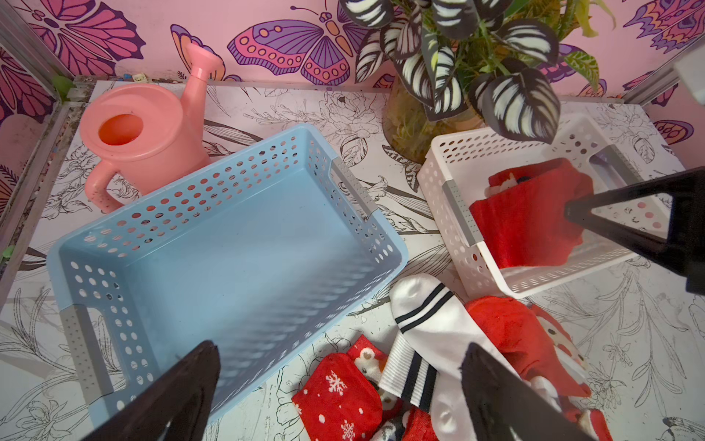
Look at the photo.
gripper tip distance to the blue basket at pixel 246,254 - 10.5 inches
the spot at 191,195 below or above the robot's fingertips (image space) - above
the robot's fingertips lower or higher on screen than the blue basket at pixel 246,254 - lower
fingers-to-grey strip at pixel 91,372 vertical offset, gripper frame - down: 4.2 inches
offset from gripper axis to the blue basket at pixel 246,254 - left: 4.9 inches and down: 4.1 inches
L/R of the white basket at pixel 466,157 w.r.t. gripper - right
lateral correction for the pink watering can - left: 8.4 inches
